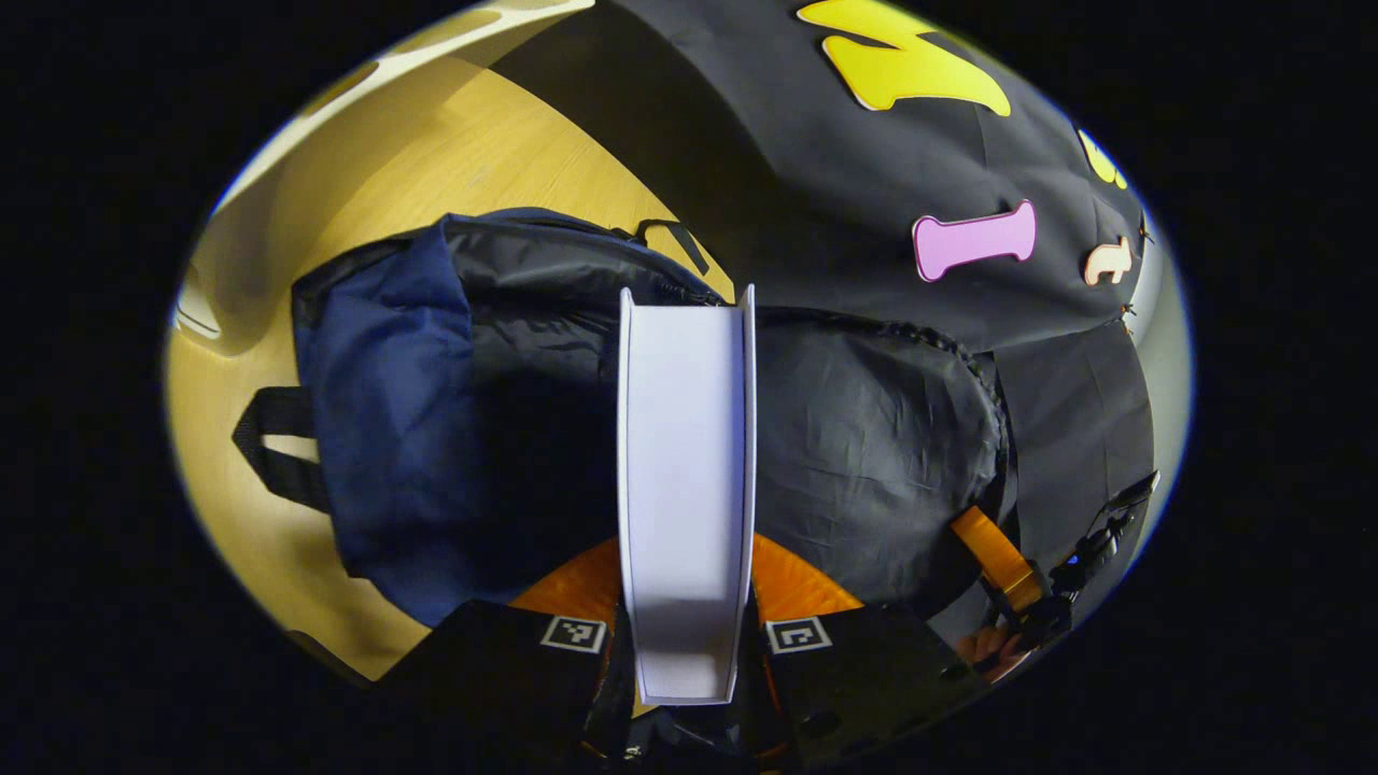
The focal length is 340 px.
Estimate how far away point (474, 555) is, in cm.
14.3
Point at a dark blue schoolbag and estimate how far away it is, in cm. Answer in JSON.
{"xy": [397, 398], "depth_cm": 12.5}
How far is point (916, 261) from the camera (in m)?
0.45
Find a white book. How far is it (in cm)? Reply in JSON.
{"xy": [687, 431], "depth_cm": 10.0}
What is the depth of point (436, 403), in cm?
15.0
